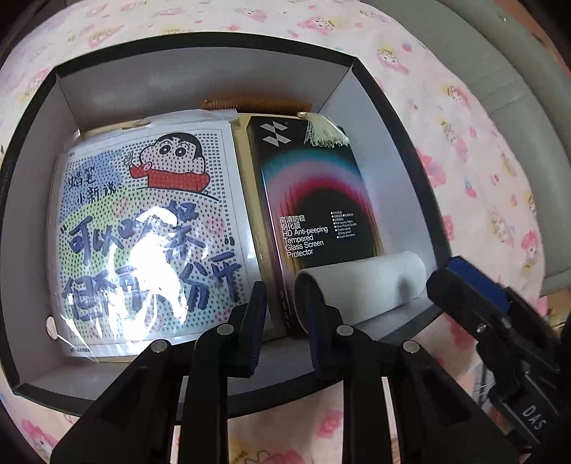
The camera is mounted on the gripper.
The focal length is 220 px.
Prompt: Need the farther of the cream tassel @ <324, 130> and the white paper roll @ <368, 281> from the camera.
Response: The cream tassel is more distant.

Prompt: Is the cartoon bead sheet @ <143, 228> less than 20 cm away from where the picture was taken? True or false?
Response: true

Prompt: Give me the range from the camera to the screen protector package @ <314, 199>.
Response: I'd estimate 17 cm.

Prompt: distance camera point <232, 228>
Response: About 15 cm.

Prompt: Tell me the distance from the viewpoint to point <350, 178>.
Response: I'd say 19 cm.

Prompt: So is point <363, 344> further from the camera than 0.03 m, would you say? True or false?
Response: true

